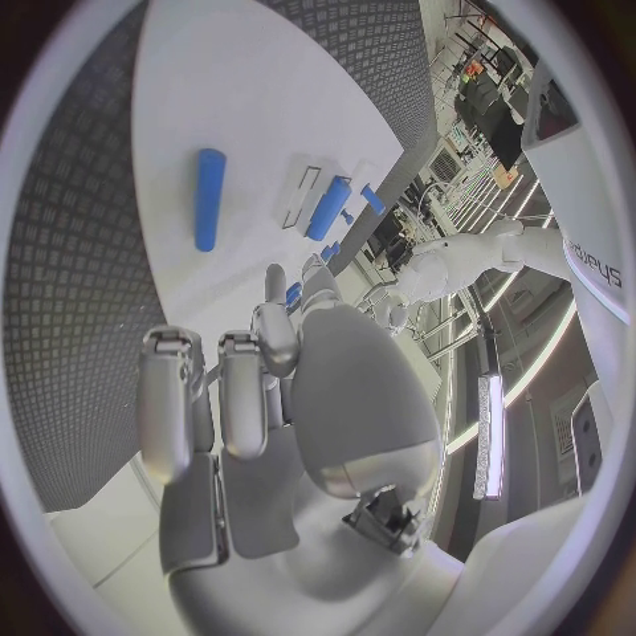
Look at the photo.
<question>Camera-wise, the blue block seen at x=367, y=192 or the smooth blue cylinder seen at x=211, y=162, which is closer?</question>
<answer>The smooth blue cylinder</answer>
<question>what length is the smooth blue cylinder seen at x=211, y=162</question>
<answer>4.9 centimeters</answer>
